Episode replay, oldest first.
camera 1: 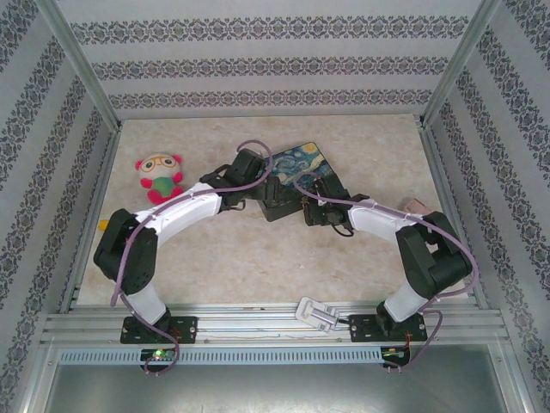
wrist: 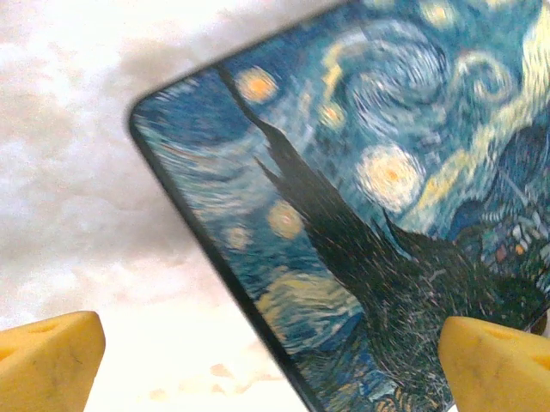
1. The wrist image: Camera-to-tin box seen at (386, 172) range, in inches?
6.0 inches
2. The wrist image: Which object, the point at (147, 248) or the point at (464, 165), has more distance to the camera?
the point at (147, 248)
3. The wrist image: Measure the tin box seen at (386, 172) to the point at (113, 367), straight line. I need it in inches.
7.2 inches
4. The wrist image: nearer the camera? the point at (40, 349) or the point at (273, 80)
the point at (40, 349)
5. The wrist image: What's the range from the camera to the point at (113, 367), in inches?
7.6 inches
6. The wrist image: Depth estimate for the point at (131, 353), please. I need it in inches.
7.7 inches
